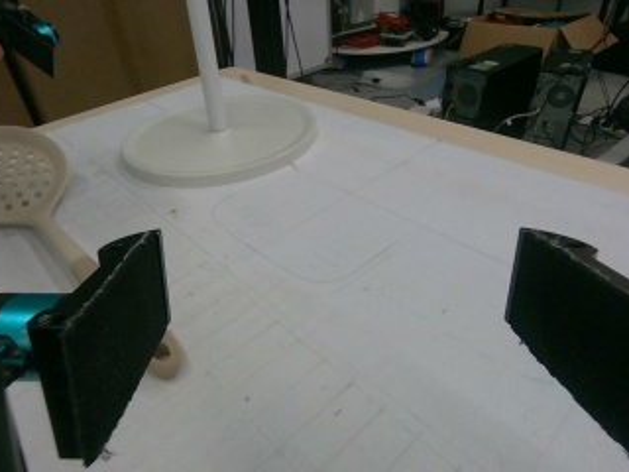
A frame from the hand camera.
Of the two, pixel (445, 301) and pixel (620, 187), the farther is pixel (620, 187).
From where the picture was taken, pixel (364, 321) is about 242 mm away.
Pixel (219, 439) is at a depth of 191 mm.
